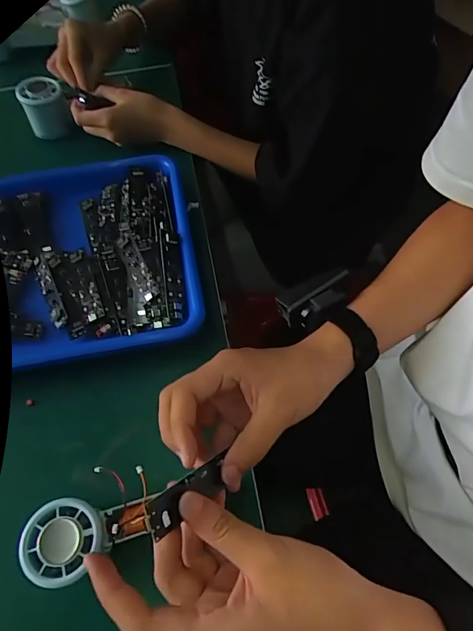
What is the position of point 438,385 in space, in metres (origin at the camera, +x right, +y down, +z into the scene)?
(0.172, 0.059, 0.348)

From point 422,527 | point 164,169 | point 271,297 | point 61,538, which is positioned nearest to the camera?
point 61,538

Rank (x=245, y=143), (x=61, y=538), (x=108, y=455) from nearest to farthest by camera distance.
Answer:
(x=61, y=538) < (x=108, y=455) < (x=245, y=143)

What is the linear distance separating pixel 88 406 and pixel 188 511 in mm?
191

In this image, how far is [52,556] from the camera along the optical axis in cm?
29.5

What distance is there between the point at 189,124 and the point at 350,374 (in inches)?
15.05

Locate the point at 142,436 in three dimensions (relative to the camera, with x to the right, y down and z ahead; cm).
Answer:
(-8.9, 11.5, 38.7)

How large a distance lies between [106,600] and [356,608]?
13.9 centimetres

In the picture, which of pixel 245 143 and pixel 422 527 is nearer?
pixel 422 527

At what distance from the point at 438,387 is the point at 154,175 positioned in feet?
1.271

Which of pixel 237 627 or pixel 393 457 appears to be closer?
pixel 237 627

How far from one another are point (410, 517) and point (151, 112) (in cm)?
57.0

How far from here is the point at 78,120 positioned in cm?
52.2

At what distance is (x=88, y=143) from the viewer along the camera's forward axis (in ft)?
1.924

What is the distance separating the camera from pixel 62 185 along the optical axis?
1.625 ft

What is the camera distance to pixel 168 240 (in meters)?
0.440

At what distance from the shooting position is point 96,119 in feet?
1.695

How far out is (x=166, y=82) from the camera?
677mm

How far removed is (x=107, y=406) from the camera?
1.311ft

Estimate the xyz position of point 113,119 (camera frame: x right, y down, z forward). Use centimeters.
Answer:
(-15.4, -24.6, 51.4)

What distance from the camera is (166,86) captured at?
2.231ft

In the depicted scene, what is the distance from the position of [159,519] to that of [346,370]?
7.23 inches

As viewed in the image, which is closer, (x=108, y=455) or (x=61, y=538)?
(x=61, y=538)
